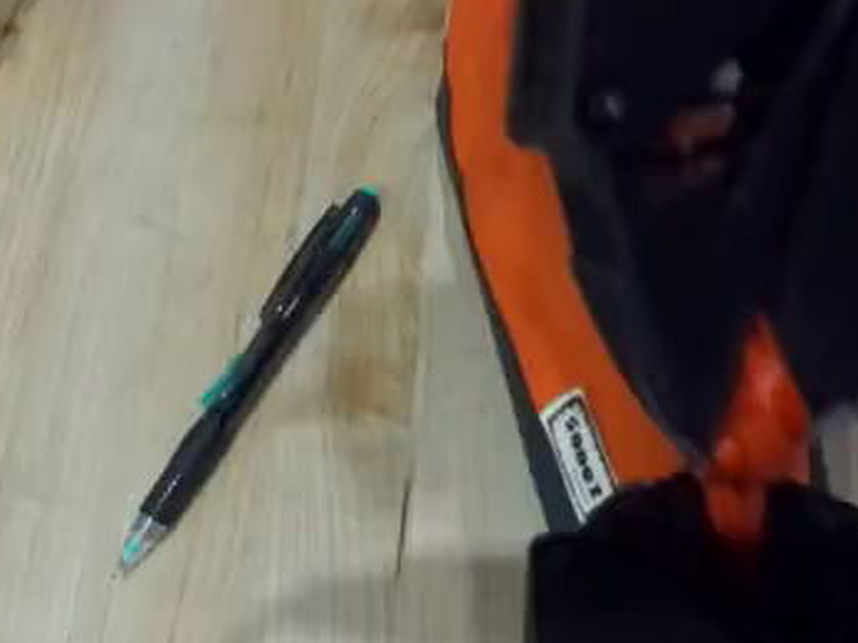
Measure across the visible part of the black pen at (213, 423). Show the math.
Real span ≈ 14.7 cm
Endpoints: (120, 564), (369, 190)
Apparent span = √((369 − 120)² + (564 − 190)²) = 449 px
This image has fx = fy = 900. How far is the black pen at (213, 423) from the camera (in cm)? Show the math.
Depth = focal length × real span ÷ apparent span = 900 × 14.7 ÷ 449 = 29.5 cm
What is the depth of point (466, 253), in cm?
30.4
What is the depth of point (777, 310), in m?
0.144
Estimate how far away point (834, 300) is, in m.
0.144
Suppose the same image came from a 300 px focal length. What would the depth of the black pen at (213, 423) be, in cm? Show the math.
Depth = focal length × real span ÷ apparent span = 300 × 14.7 ÷ 449 = 9.8 cm
